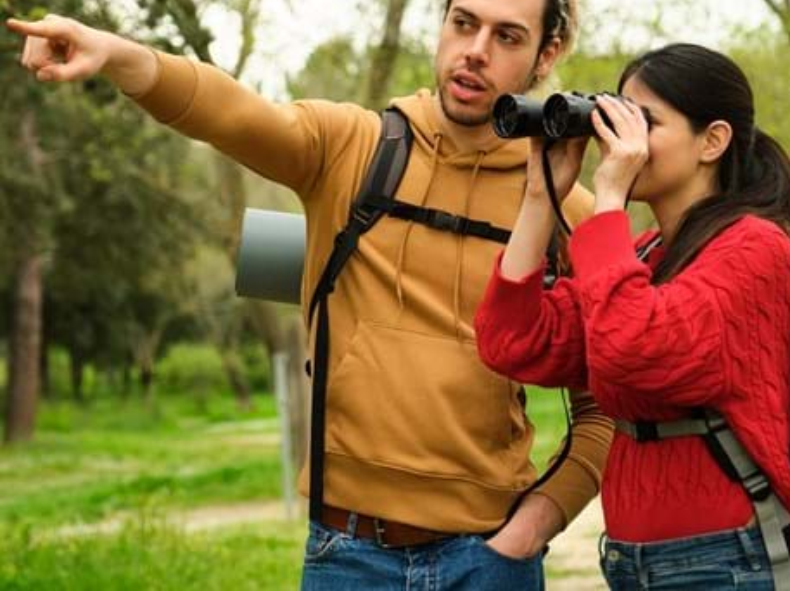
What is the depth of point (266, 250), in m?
3.389
